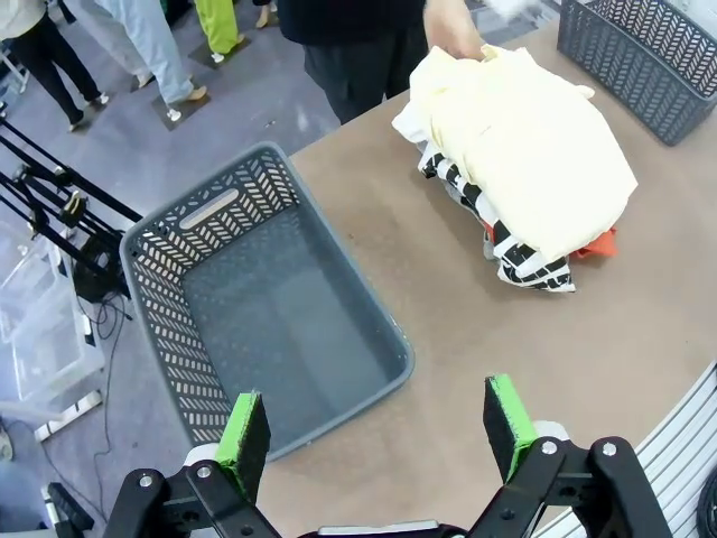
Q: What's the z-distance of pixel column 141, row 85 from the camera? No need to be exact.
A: Pixel column 141, row 85 lies at roughly 2.16 meters from the camera.
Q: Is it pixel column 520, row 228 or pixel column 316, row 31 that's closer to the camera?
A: Pixel column 520, row 228 and pixel column 316, row 31 differ in depth, and the closer of them is pixel column 520, row 228.
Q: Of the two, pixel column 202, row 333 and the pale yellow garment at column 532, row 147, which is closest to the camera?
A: Of the two, pixel column 202, row 333 and the pale yellow garment at column 532, row 147, the one nearest the camera is the pale yellow garment at column 532, row 147.
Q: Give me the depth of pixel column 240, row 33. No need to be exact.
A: The estimated depth of pixel column 240, row 33 from the camera is 2.18 meters.
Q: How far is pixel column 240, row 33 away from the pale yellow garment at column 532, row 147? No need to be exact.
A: The 3D distance between pixel column 240, row 33 and the pale yellow garment at column 532, row 147 comes to 2.44 meters.
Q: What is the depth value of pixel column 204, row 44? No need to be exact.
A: The picture puts pixel column 204, row 44 at a depth of 2.22 meters.
